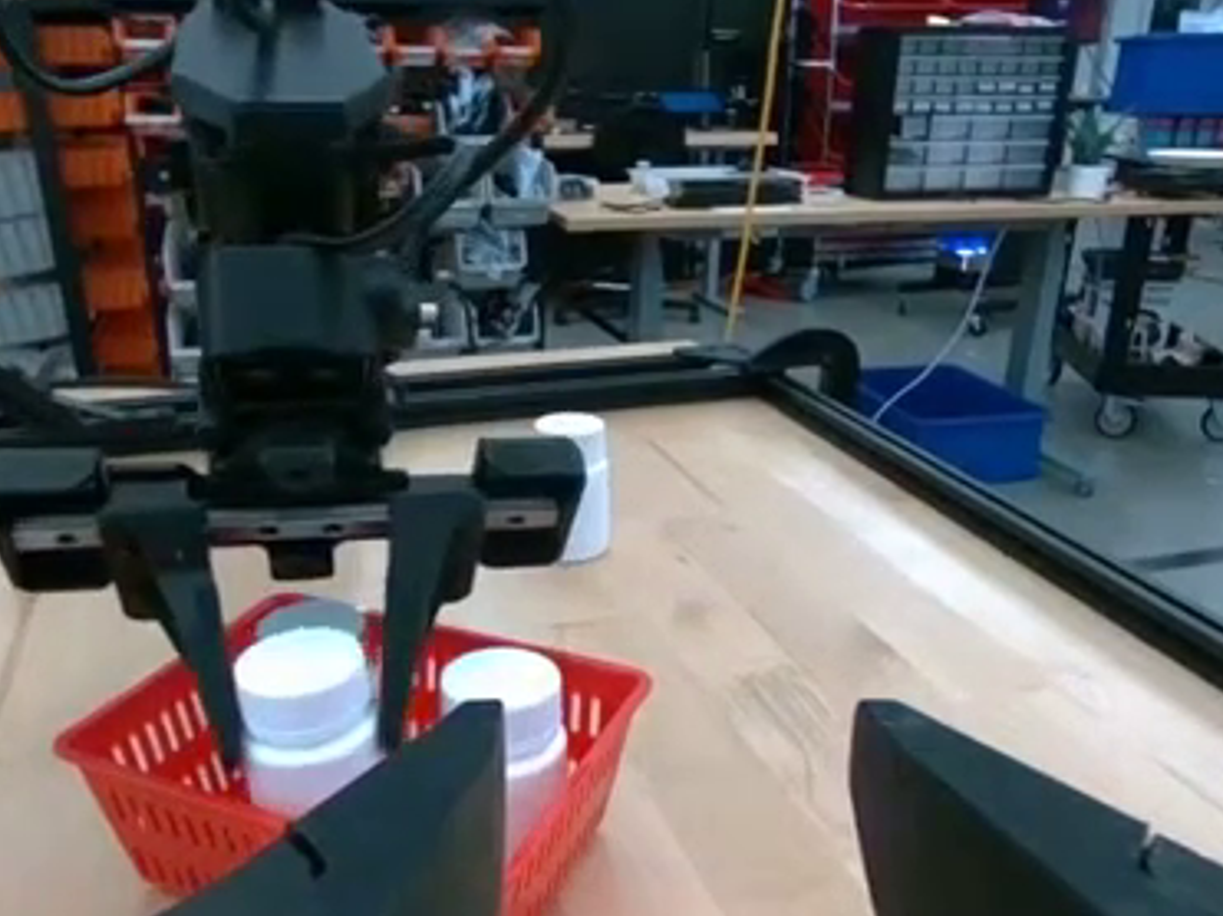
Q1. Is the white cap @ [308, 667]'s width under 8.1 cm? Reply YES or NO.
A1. YES

